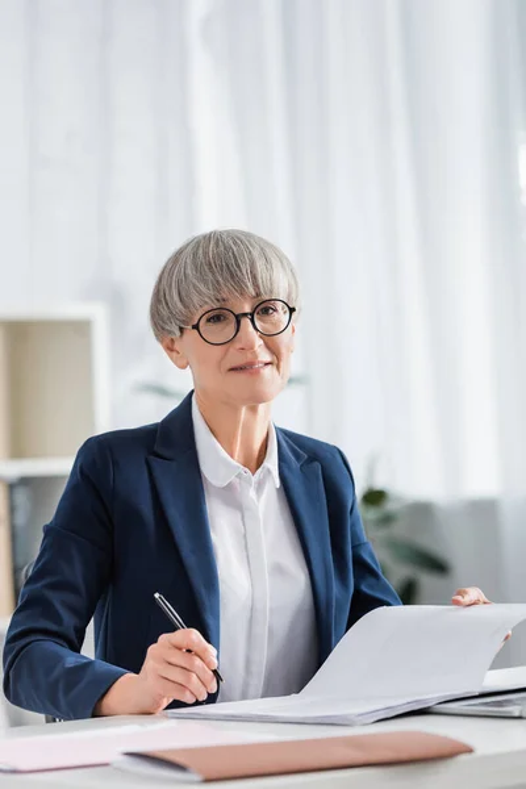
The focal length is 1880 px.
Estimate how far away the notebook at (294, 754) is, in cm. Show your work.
Edges: (131, 770), (467, 745)
Real size ≈ 27.9 cm
Apparent size = √((467 − 131)² + (770 − 745)²) = 337 px
Depth = focal length × real size / apparent size = 1880 × 27.9 / 337 = 155.6 cm
